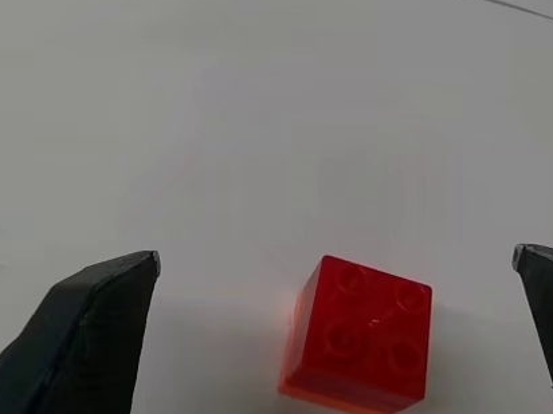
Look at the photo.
measured depth of the red brick seen at (357, 334) - 118 millimetres
camera depth of pixel (348, 291) - 123 millimetres
camera distance difference pixel (462, 10) vs pixel (253, 299) - 97 millimetres
pixel (415, 332) distance to camera - 120 millimetres
pixel (348, 291) / the red brick seen at (357, 334) distance - 10 millimetres
